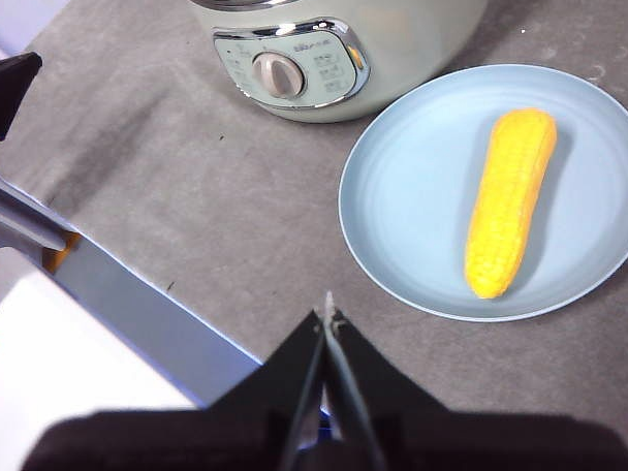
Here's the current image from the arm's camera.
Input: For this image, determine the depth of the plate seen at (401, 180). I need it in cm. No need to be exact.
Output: roughly 36 cm
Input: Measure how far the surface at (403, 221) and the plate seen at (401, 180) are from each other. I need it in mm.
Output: roughly 37 mm
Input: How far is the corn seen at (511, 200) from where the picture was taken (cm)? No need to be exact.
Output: roughly 28 cm
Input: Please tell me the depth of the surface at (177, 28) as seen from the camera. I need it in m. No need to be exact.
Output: roughly 0.59 m
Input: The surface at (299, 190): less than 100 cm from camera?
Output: yes
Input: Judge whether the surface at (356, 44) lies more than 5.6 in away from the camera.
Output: yes
